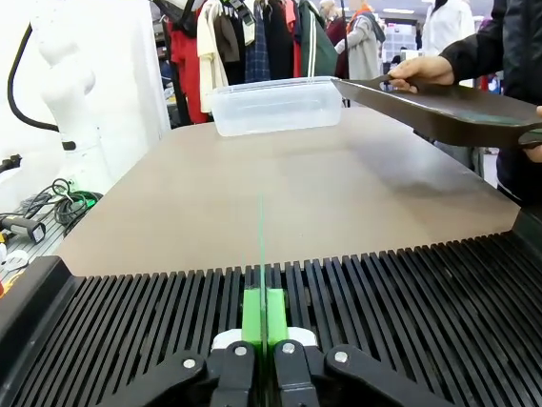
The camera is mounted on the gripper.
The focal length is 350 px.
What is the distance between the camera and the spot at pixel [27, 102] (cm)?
172.5
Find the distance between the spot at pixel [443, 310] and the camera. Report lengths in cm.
20.8
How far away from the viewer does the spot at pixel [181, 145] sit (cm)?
78.2
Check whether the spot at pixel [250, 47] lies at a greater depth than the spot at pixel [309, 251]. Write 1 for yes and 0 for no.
1
